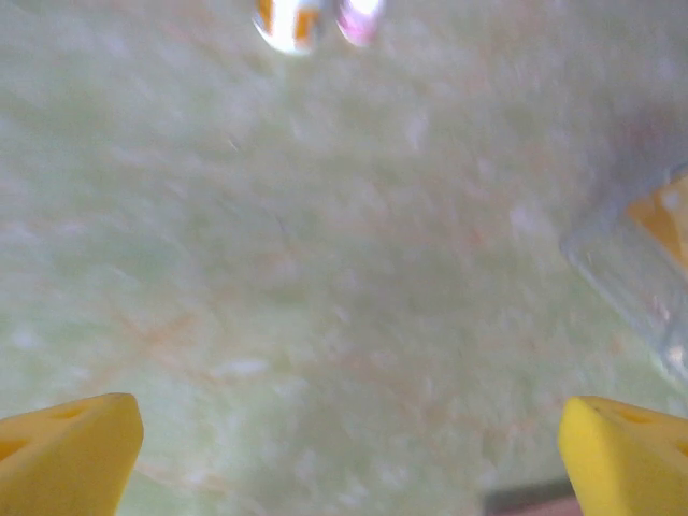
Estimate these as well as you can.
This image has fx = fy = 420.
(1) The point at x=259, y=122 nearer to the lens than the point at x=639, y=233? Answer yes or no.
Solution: Yes.
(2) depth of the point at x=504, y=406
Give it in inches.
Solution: 10.2 inches.
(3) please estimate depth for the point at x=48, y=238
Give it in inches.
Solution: 9.1 inches.
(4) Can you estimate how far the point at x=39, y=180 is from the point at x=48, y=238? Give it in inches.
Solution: 1.5 inches.
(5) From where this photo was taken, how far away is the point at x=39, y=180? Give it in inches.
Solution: 9.5 inches.
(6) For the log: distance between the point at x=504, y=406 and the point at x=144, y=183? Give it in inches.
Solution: 10.2 inches.
